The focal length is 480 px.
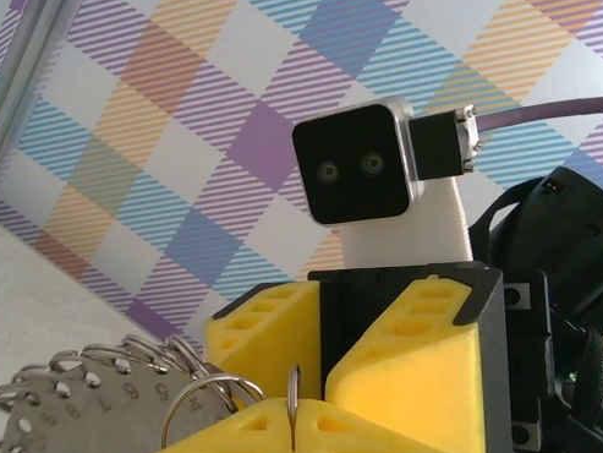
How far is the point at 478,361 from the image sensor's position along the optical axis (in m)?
0.10

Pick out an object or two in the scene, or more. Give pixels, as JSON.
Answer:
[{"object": "plate", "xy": [53, 421]}]

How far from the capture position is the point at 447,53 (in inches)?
22.84

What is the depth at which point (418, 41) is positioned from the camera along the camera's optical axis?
1.909 ft

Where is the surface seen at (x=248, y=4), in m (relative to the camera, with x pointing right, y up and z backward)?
(-0.066, 0.275, -0.602)

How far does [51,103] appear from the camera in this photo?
0.67m

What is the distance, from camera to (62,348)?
21.24 inches

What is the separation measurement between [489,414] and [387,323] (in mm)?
30

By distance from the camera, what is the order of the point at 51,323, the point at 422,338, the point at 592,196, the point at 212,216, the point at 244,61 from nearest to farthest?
the point at 422,338 → the point at 592,196 → the point at 51,323 → the point at 244,61 → the point at 212,216

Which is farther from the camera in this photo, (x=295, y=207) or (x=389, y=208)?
(x=295, y=207)

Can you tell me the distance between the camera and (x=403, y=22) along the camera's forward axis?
58.0cm

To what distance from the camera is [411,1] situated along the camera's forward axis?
0.57 metres

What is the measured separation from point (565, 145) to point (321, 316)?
53.6 cm

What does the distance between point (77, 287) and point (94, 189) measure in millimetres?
147

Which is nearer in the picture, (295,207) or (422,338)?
(422,338)

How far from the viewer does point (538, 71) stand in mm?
570

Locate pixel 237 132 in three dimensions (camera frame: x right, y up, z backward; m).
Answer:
(-0.085, 0.124, -0.642)

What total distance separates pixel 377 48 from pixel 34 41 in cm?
44.4
